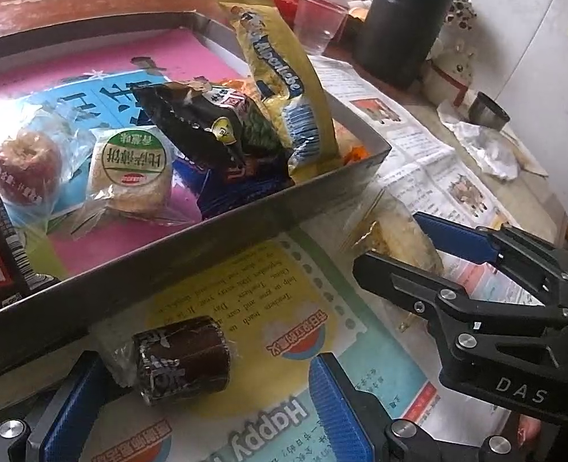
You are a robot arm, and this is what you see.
pixel [426, 108] to pixel [293, 437] depth separation: 33.8 cm
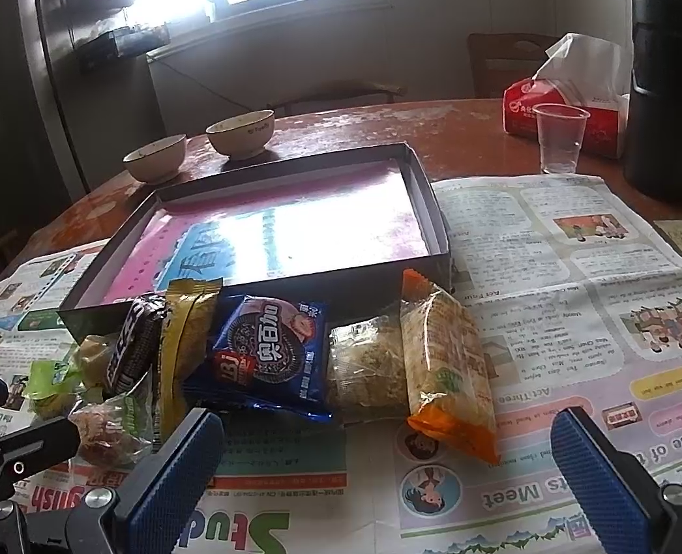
pixel [252, 40] to pixel [243, 155] depth separation: 65.0 cm
